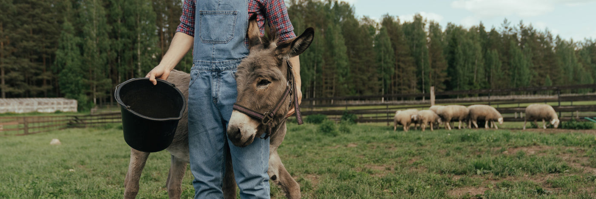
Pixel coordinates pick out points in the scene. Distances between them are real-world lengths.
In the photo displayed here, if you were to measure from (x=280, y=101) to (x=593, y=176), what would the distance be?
14.4ft

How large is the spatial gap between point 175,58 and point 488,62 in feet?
205

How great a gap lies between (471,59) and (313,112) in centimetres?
4385

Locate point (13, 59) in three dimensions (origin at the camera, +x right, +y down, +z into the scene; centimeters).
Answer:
(-3217, -457, 3662)

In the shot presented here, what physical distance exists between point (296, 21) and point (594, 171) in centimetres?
3376

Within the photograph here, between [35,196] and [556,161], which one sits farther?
[556,161]

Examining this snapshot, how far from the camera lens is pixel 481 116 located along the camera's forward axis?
492 inches

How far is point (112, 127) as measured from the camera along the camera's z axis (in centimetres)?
1875

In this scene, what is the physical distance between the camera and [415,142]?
7914 mm

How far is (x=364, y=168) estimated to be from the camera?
5.34 m

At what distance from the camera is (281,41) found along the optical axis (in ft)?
6.78

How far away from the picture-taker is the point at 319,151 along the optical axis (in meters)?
7.46

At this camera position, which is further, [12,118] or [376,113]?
[12,118]

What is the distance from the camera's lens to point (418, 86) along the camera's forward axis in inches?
2015

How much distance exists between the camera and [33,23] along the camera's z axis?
1529 inches

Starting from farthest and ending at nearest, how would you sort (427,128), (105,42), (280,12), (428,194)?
(105,42)
(427,128)
(428,194)
(280,12)

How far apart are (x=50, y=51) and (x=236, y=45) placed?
47929mm

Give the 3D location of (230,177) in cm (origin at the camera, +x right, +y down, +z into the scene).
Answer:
(-50, 57, 239)

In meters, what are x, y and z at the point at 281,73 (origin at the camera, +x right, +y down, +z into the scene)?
(-0.09, -0.15, 1.82)

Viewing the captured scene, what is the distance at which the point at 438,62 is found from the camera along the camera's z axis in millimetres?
49375

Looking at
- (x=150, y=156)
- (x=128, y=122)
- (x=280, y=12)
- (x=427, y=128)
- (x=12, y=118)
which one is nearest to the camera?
(x=128, y=122)

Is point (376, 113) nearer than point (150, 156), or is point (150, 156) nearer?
point (150, 156)

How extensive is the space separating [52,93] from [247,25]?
164 ft
